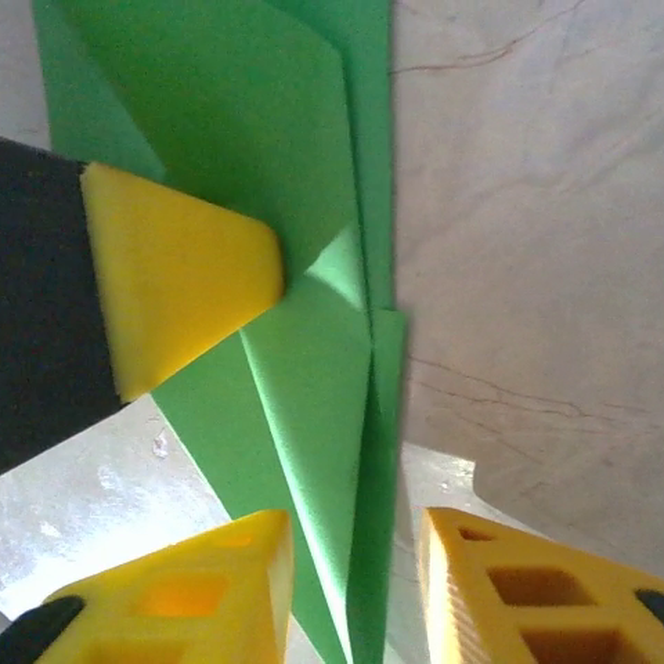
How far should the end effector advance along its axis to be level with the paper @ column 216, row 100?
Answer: Roughly 4.8 cm ahead of the tips.
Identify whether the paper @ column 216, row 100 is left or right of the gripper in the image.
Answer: Left, I think.
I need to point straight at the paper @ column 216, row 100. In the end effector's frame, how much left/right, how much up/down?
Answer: Go 2.7 cm left and 6.7 cm up.
